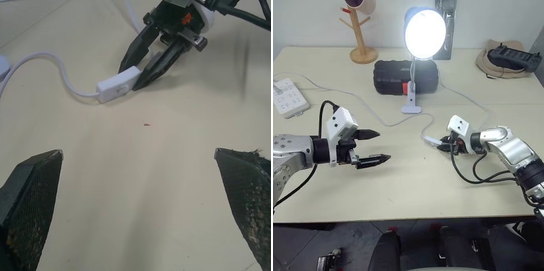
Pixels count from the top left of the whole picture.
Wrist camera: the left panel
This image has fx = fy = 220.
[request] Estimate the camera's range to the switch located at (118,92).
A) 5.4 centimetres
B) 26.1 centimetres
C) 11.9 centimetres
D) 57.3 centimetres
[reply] B)
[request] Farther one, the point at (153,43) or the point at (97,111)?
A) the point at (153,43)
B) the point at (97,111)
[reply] A)
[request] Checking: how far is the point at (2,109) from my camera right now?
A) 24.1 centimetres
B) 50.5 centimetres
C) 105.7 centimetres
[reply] A)
